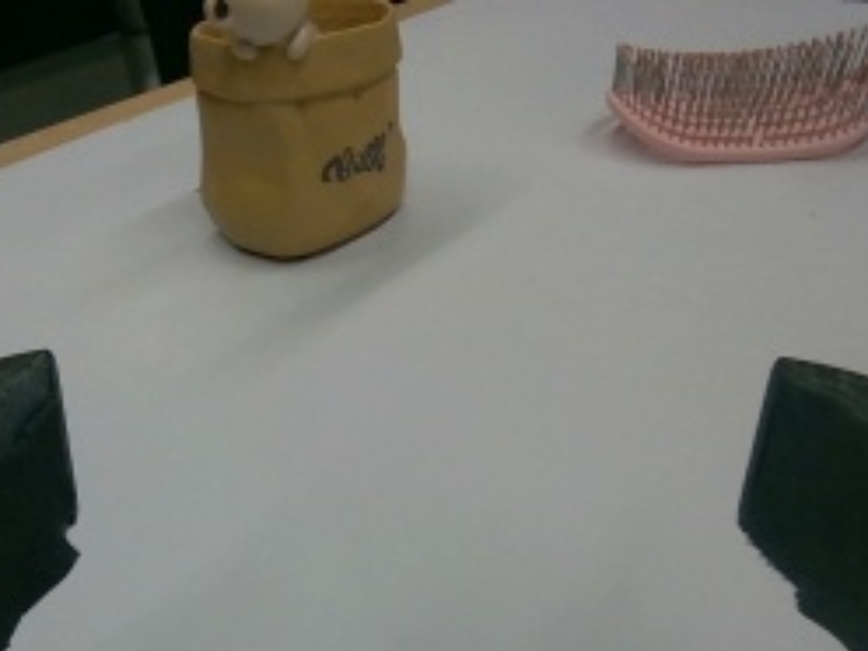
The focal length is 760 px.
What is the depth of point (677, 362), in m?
0.230
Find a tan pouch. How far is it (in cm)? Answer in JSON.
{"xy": [299, 117], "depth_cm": 26.2}
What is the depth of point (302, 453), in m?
0.212
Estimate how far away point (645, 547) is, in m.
0.178
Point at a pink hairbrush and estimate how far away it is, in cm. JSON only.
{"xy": [782, 103], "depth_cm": 33.3}
